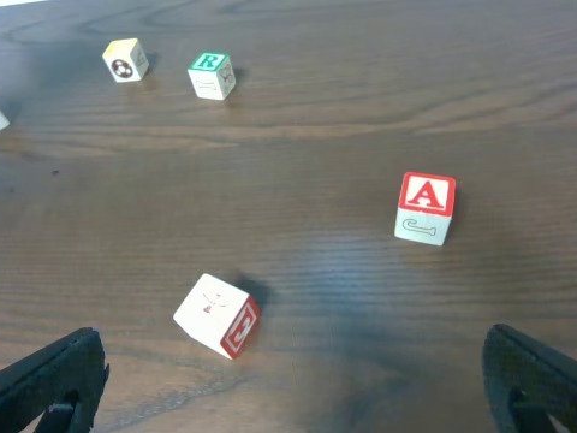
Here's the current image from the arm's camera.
Query: How far is the spot at (54, 114) from where the picture was taken? Round it. Write numbers in words.
Result: Thirty-eight centimetres.
Query: Please tell me the depth of the spot at (420, 327) as seen from the camera. Round it. Write numbers in words.
Result: Twenty-one centimetres.
Query: please estimate depth for the spot at (107, 384)
Round it. Write numbers in words.
Result: Twenty-two centimetres.
Query: From where the camera is, is the spot at (1, 77) the more distant one compared to the spot at (161, 353)?
Result: Yep.
Query: How far off is the spot at (554, 110) from whoever took this picture? Round it. Write numbers in words.
Result: Twenty-nine centimetres.
Query: Estimate how far from the lens the spot at (96, 196) is. Round it. Write numbers in words.
Result: Thirty-one centimetres.
Query: Estimate the true distance between the spot at (54, 114) and the spot at (161, 353). Round it. Write numbers in words.
Result: Twenty-nine centimetres.
